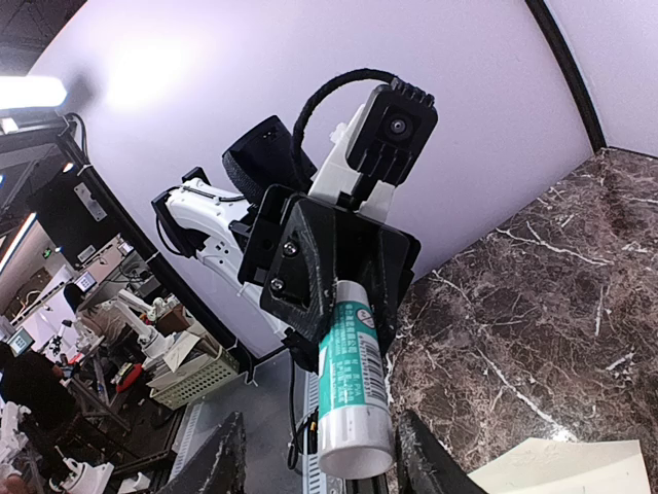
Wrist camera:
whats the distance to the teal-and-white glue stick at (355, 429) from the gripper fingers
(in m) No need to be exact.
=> 0.01
